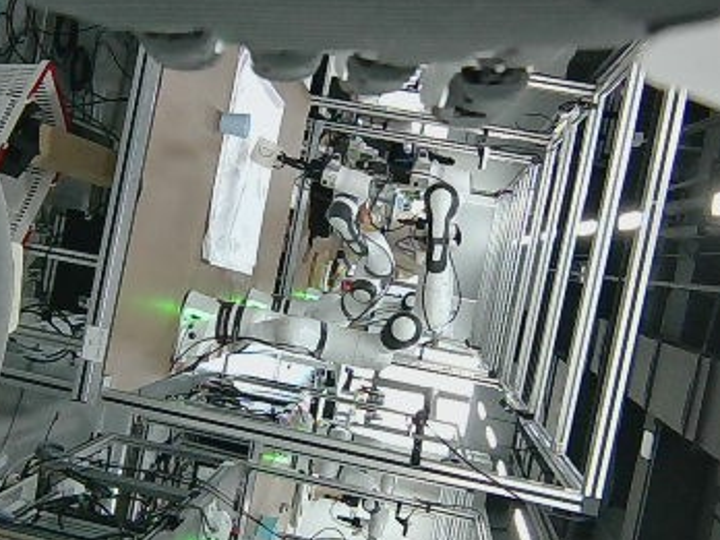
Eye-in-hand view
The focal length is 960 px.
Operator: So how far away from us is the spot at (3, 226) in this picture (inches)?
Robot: 44.1 inches
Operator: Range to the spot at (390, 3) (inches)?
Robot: 4.3 inches
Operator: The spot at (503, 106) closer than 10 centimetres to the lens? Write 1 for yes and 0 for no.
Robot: 0
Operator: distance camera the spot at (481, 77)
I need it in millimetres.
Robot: 189 millimetres
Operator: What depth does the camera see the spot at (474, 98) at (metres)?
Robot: 0.196 metres
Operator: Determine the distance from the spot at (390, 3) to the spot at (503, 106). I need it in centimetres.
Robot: 8.5 centimetres
